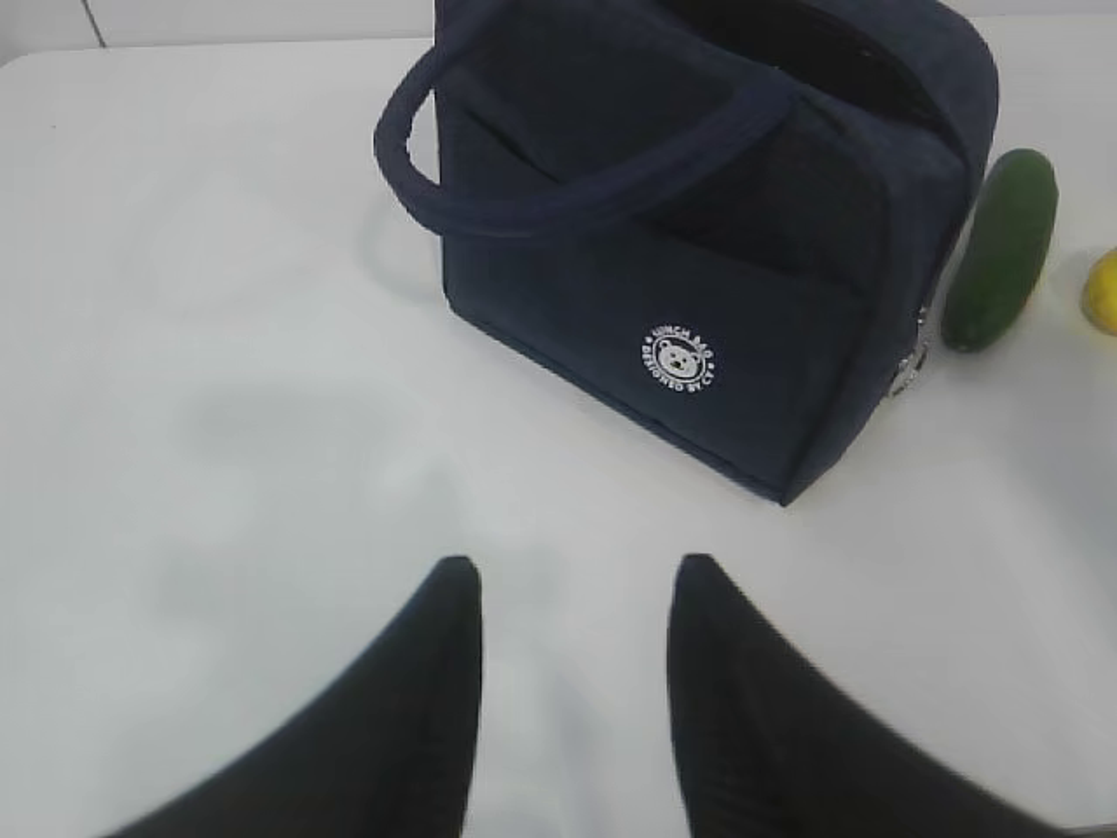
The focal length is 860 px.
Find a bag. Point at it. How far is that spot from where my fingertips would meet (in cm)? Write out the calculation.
Where the fingertips would meet: pixel (575, 616), depth ≈ 12.0 cm
Bag: pixel (733, 227), depth ≈ 30.4 cm
Ahead = object depth - fingertip depth = 30.4 - 12.0 = 18.4 cm
Right of the fingertips ≈ 6.0 cm
Down from the fingertips ≈ -8.9 cm
Straight-line distance = sqrt(ahead^2 + right^2 + down^2) = sqrt(18.4^2 + 6.0^2 + (-8.9)^2) = 21.3 cm
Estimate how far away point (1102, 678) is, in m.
0.345
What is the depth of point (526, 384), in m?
0.434
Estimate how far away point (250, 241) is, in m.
0.498
